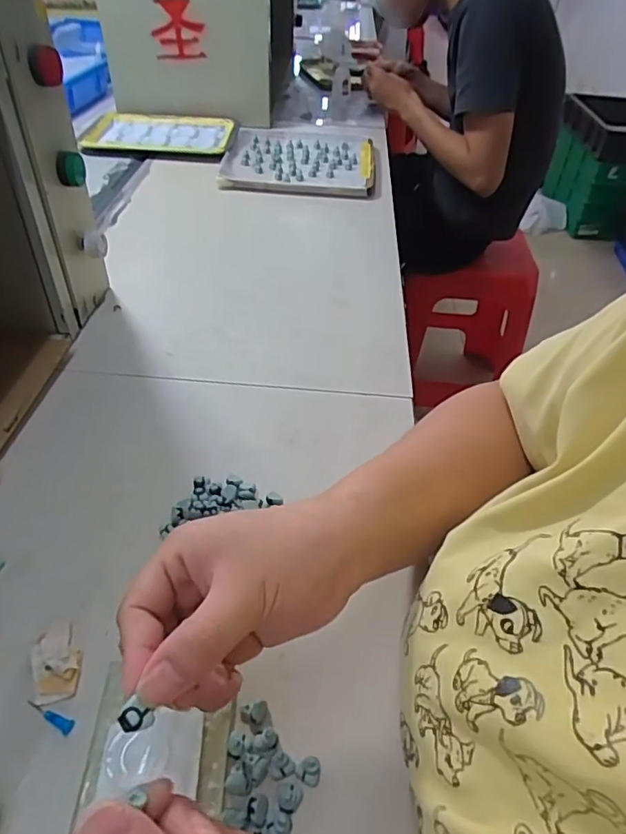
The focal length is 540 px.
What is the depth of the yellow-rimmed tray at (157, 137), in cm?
94.7
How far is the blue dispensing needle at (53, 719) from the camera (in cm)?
28.6
